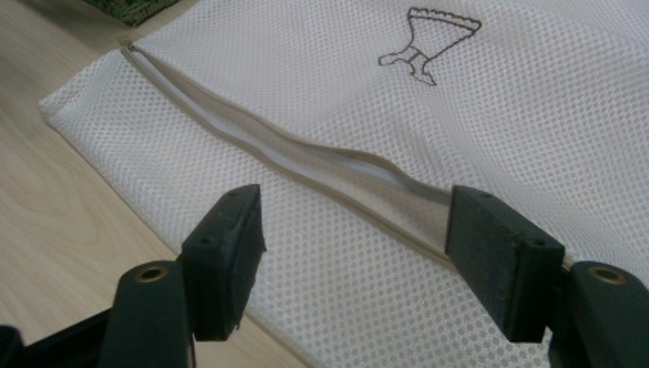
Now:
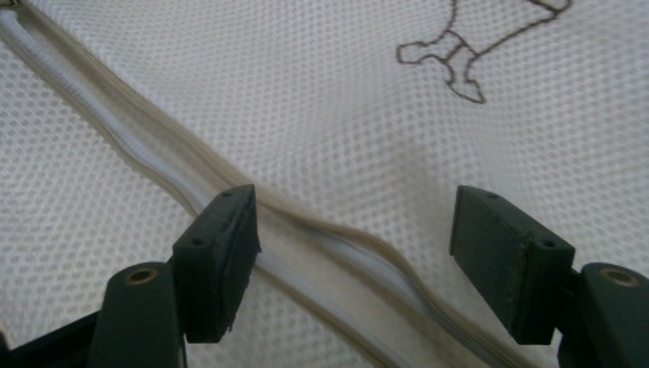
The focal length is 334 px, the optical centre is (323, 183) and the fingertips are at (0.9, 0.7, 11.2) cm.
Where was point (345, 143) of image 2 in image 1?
[352, 113]
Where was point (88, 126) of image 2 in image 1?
[185, 116]
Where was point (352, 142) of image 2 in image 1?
[356, 112]
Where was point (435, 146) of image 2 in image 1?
[406, 111]
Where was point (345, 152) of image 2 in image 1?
[353, 118]
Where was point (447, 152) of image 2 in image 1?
[414, 114]
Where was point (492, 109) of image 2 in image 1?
[441, 89]
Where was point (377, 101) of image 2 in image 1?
[369, 87]
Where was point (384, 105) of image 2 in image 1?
[374, 89]
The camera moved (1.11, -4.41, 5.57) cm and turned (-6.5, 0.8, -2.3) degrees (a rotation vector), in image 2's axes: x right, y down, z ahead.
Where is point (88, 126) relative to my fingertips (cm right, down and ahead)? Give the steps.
Same point in image 1: (185, 116)
Lens distortion: small
Corrected for the turn = (185, 116) rotated by (6.5, -0.8, 2.3) degrees = (179, 69)
Shift in x = 179 - 88 = 91 px
Pixels from centre = 179 - 323 = -144 px
Depth = (focal length × move right - pixels from centre × move ahead) / shift = (334 × 1.11 - (-144) × 5.57) / 91 = (370.74 - (-802.08)) / 91 = 1172.82 / 91 = 12.9 cm
Right of the camera = (x - centre x) × depth / focal length = (88 - 323) × 12.9 / 334 = -9.1 cm
Down from the camera = (y - centre y) × depth / focal length = (126 - 183) × 12.9 / 334 = -2.2 cm
From the fingertips = (right, down, depth) - fingertips = (-9.1, -2.2, 12.9) - (0.9, 0.7, 11.2) = (-10.0, -2.9, 1.7) cm
Is that point where the fingertips would close? no
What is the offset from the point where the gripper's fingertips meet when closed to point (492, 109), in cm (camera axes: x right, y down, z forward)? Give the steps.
Same point in image 1: (441, 89)
Lens distortion: small
Corrected for the turn = (441, 89) rotated by (6.5, -0.8, 2.3) degrees = (445, 52)
Shift in y = 52 - 109 = -57 px
Pixels from centre = 52 - 183 = -131 px
Depth = (focal length × move down - pixels from centre × move ahead) / shift = (334 × (-4.41) - (-131) × 5.57) / (-57) = (-1472.94 - (-729.67)) / (-57) = -743.27 / (-57) = 13.0 cm
Right of the camera = (x - centre x) × depth / focal length = (492 - 323) × 13.0 / 334 = 6.6 cm
Down from the camera = (y - centre y) × depth / focal length = (109 - 183) × 13.0 / 334 = -2.9 cm
From the fingertips = (right, down, depth) - fingertips = (6.6, -2.9, 13.0) - (0.9, 0.7, 11.2) = (5.7, -3.6, 1.8) cm
Is that point where the fingertips would close? no
